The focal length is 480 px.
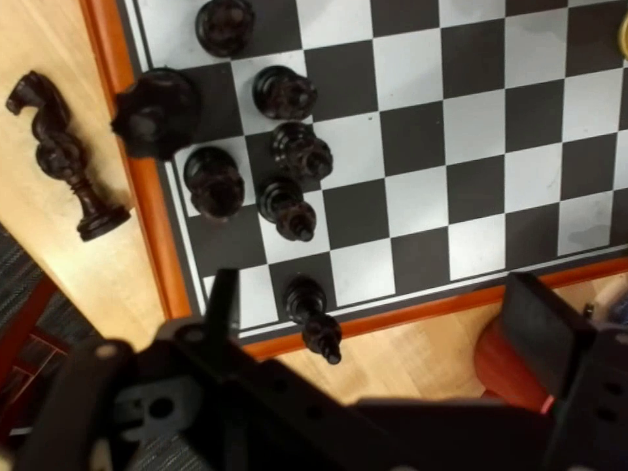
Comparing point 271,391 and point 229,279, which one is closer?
point 271,391

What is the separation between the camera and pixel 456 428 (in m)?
0.09

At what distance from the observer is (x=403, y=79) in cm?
27.8

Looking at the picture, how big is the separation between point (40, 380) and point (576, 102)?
1.45m

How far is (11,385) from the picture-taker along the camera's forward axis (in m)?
1.29

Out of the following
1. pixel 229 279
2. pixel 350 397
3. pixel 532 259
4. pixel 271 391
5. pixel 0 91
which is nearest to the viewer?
pixel 271 391

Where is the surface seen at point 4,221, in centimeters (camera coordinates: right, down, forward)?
(-17.9, -0.8, 26.8)

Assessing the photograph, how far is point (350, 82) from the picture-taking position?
27.2 centimetres

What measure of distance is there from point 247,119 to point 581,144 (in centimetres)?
21.3

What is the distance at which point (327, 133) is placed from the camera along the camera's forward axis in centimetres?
27.8

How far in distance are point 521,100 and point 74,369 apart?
0.29 metres

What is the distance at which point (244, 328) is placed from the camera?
310 mm

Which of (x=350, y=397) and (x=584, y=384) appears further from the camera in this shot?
(x=350, y=397)

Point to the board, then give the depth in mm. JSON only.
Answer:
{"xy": [418, 201], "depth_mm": 305}

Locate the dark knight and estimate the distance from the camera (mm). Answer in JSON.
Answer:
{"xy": [59, 159], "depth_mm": 242}

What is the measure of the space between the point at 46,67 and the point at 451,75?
0.22 meters

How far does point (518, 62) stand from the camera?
29.1 cm

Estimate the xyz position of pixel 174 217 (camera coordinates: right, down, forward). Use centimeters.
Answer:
(-8.1, -1.0, 27.5)

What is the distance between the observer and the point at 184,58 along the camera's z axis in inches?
9.72
